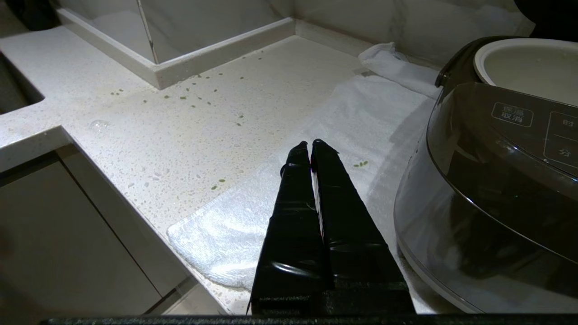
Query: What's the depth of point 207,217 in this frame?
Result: 36.4 centimetres
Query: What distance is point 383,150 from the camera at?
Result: 45.8 centimetres
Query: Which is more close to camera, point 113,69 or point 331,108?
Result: point 331,108
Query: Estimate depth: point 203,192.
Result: 40.2 centimetres
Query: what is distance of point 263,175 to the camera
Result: 41.4 centimetres
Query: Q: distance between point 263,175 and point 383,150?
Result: 19.1 centimetres
